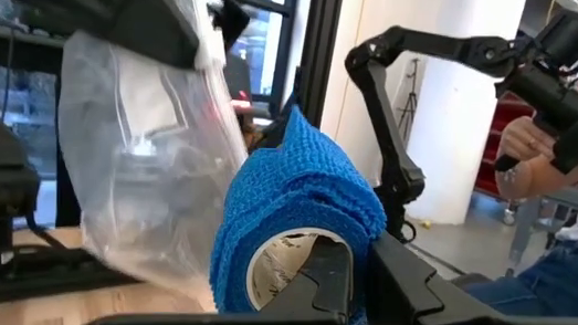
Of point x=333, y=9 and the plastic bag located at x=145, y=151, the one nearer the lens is the plastic bag located at x=145, y=151.
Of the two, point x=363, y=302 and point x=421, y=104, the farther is point x=421, y=104.
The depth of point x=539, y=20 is 332 centimetres.
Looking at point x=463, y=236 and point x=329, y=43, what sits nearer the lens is point x=329, y=43.
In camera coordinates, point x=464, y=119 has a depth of 285 centimetres.
